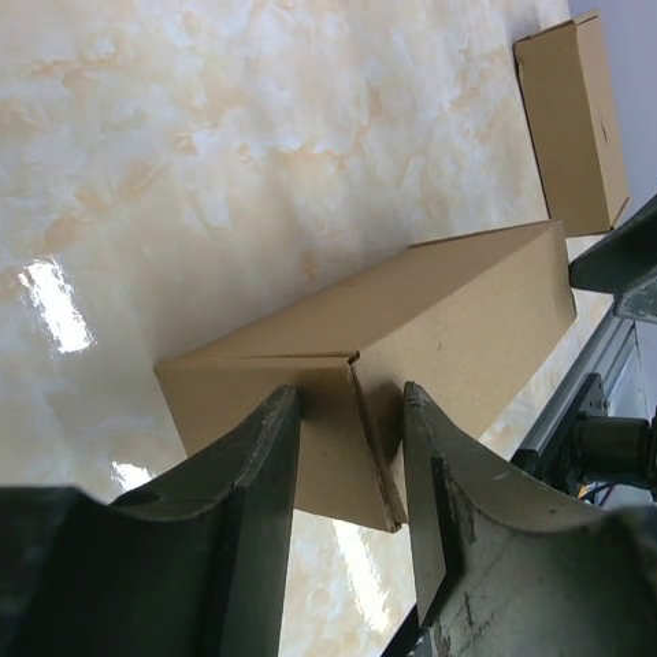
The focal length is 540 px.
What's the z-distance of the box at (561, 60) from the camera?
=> About 44.0 centimetres
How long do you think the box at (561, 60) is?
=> About 17.9 centimetres
